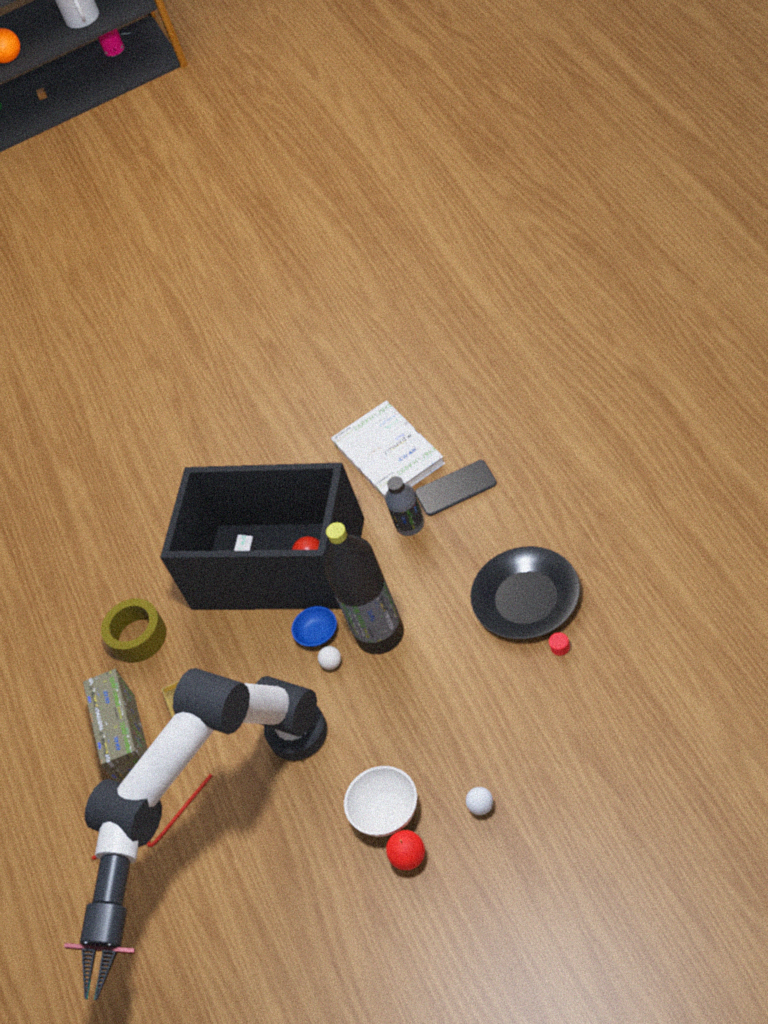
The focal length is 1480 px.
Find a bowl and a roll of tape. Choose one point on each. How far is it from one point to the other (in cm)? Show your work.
Bowl: at (314, 626), depth ≈ 262.8 cm
Roll of tape: at (125, 618), depth ≈ 271.4 cm
Offset across the image ≈ 35.0 cm
Depth offset = 271.4 - 262.8 = 8.6 cm
Distance = √(offset across the image² + depth offset²) = √(35.0² + 8.6²) = 36.0 cm
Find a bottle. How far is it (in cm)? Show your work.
Position in the image: (403, 507)
Opposite edges: (389, 510), (417, 500)
Apparent size = √((417 - 389)² + (510 - 500)²) = 30 px
Actual size ≈ 5.4 cm
Depth = focal length · actual size / apparent size = 1480 · 5.4 / 30 = 266.4 cm
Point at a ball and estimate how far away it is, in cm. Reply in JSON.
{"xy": [479, 801], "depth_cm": 231.4}
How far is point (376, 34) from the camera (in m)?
3.64
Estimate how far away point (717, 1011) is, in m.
2.08
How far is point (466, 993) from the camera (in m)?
2.18
